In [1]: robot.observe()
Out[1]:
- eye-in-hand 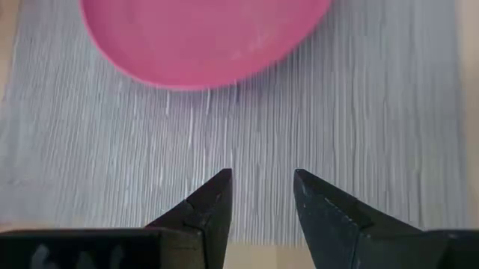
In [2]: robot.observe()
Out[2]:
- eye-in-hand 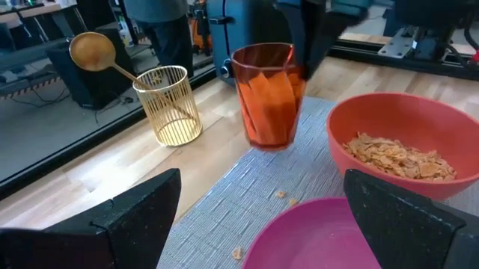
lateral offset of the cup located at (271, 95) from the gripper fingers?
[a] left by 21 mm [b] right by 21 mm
b
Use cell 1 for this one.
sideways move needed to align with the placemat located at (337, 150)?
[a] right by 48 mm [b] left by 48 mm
a
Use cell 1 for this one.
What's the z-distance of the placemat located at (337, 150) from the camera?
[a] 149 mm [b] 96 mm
a
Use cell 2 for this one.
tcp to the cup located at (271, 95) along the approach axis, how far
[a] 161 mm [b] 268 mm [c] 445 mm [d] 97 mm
a
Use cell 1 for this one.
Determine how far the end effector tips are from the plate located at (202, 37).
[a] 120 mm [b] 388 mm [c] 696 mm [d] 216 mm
a
